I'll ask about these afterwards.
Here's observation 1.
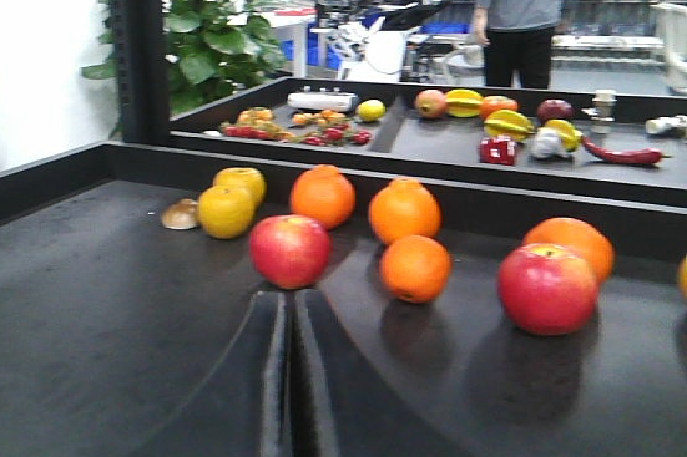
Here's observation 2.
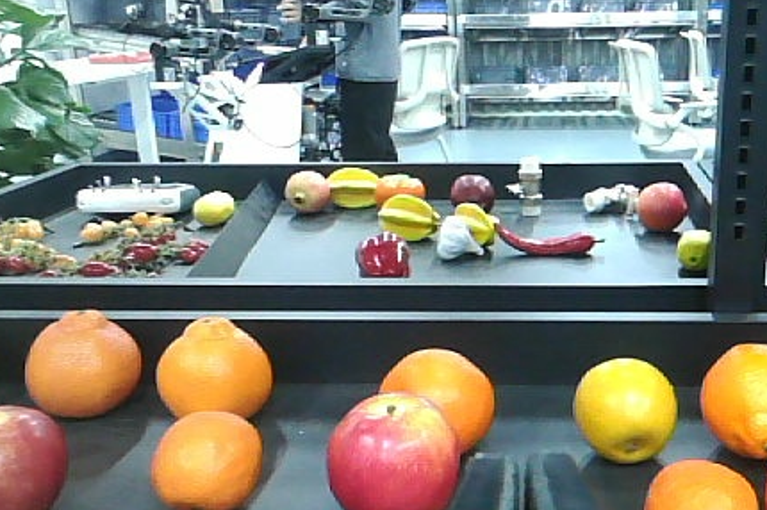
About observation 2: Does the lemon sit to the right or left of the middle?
right
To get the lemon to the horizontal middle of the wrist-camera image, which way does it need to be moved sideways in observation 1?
right
